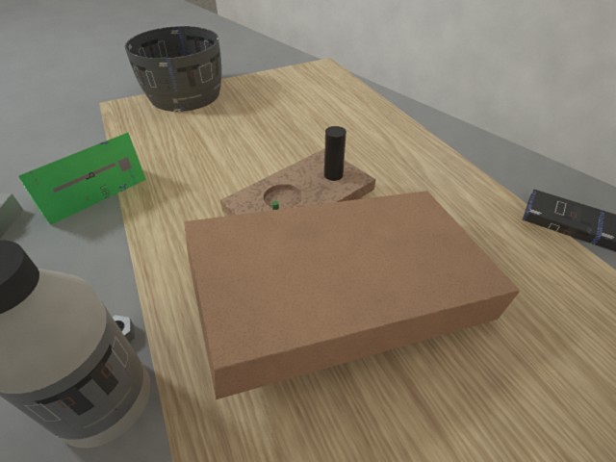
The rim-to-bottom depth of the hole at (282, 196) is 6 mm.
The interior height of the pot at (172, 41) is 67 mm.
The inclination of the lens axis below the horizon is 45°.
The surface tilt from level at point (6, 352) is 59°.
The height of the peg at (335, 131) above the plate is 49 mm.
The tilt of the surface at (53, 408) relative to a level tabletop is 90°.
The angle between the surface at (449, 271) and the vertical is 82°.
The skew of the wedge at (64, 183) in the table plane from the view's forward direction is 45°.
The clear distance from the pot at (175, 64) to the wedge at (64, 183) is 116 mm.
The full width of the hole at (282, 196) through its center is 36 mm.
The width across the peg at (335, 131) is 19 mm.
